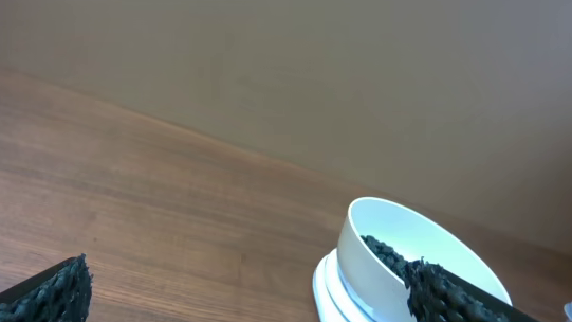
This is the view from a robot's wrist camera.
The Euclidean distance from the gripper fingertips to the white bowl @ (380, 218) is 0.352 m.
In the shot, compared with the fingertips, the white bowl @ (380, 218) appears higher.
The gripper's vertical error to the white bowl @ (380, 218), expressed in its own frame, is 0.176 m down.
